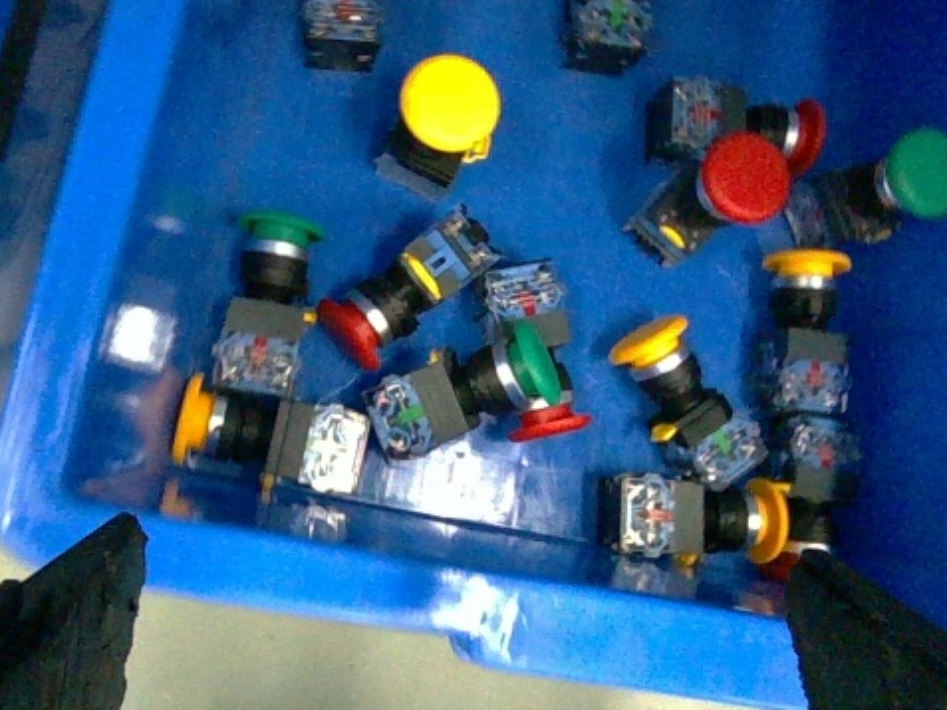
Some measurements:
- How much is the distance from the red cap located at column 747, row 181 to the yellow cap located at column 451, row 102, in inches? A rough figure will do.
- 5 in.
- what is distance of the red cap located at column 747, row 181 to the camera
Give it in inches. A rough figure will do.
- 12 in.
